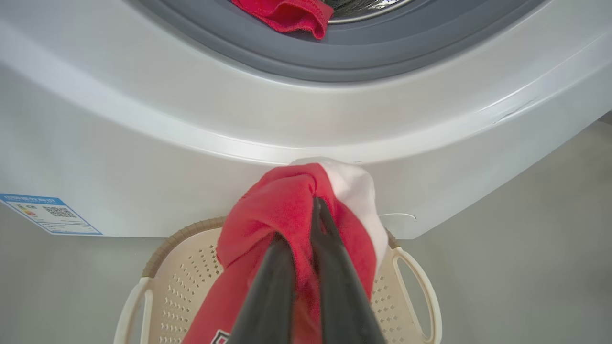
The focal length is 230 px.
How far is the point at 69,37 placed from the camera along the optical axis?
0.441 feet

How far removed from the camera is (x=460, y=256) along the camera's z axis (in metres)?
0.50

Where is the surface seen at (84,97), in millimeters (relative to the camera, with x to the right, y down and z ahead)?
(-157, -63, 156)

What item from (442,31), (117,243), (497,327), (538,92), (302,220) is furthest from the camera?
(497,327)

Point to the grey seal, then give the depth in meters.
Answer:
[363,53], 0.165 meters

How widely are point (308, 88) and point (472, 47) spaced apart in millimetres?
126

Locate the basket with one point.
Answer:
(416, 282)

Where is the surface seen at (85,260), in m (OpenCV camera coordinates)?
(-0.330, 0.111, 0.332)

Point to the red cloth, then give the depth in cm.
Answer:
(278, 209), 8.5 cm

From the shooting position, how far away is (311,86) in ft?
0.61

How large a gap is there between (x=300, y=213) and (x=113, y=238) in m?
0.41

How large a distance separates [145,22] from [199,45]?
0.03 metres

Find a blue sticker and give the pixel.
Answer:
(48, 214)

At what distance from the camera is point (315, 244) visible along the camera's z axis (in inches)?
3.06

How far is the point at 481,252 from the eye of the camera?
1.708 feet

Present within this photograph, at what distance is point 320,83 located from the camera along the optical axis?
7.27 inches

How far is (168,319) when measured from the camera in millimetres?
261

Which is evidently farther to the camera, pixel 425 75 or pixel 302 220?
pixel 425 75

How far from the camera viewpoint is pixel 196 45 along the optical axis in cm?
15.2

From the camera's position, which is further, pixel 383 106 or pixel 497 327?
pixel 497 327

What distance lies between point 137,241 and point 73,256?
8.7 centimetres
